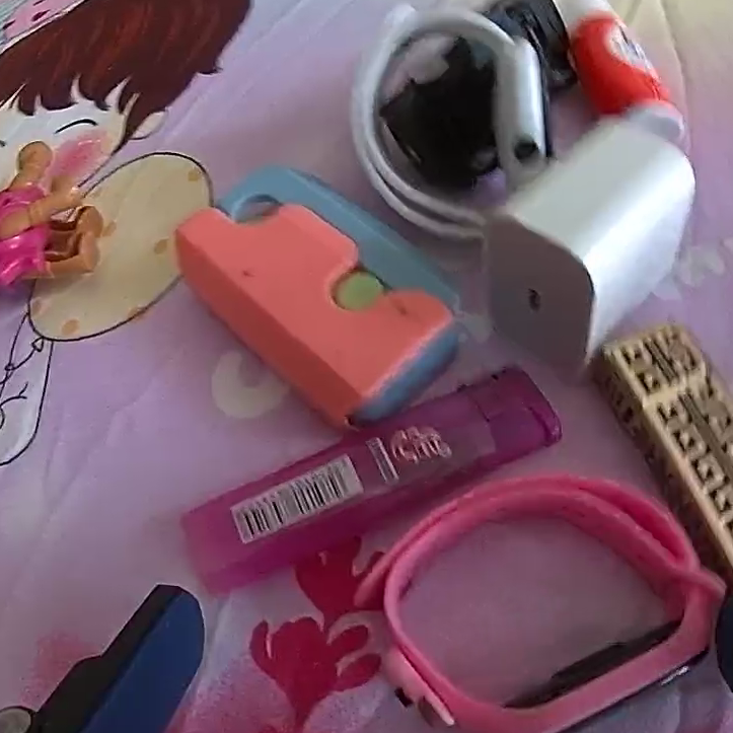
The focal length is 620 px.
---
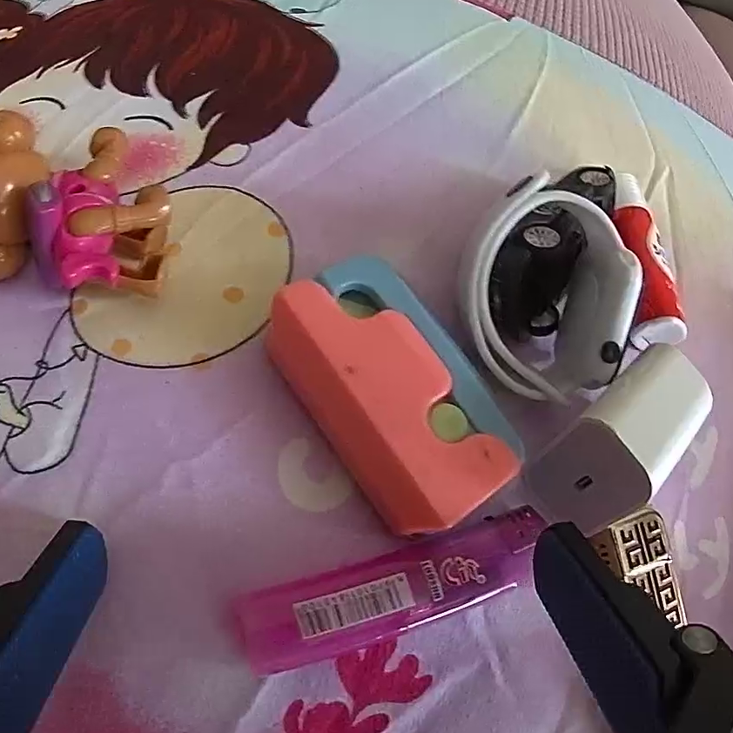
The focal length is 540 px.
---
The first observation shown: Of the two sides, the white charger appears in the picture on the right.
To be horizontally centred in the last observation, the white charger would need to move left.
